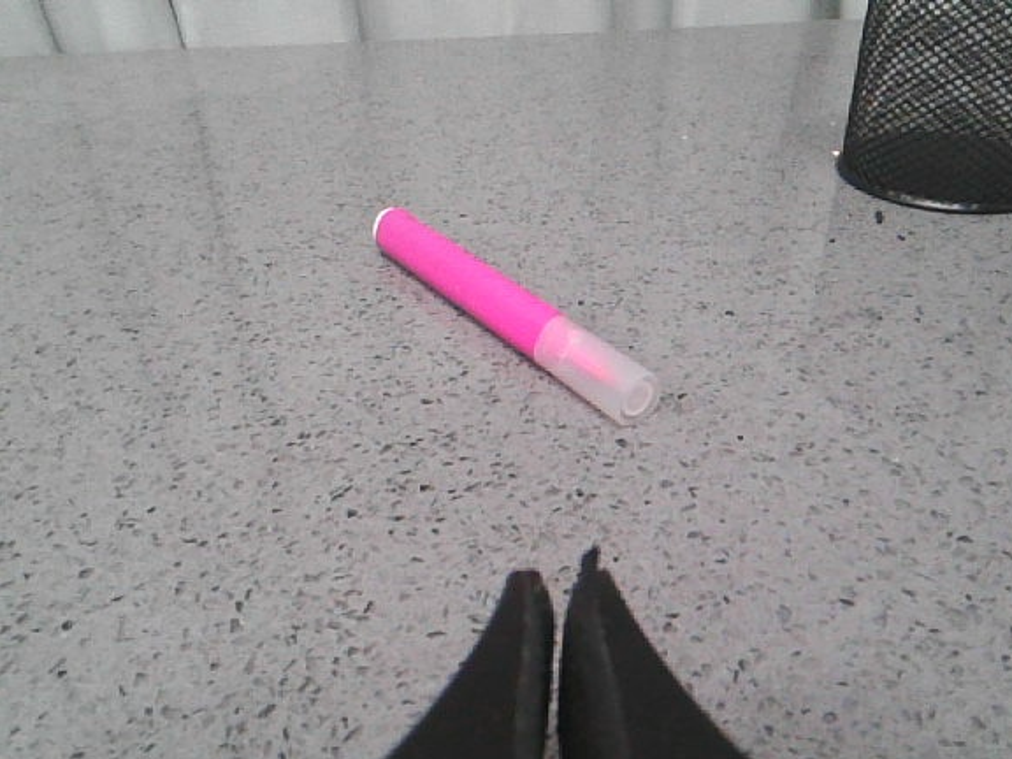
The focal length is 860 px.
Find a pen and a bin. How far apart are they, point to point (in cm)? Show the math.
Pen: at (505, 313), depth ≈ 24.6 cm
Bin: at (974, 97), depth ≈ 30.4 cm
Difference in the image plane ≈ 17.9 cm
Depth difference = 30.4 − 24.6 = 5.8 cm
Distance = √(difference in the image plane² + depth difference²) = √(17.9² + 5.8²) = 18.8 cm
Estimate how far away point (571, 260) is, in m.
0.29
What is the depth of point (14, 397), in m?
0.24
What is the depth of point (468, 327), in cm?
26.1
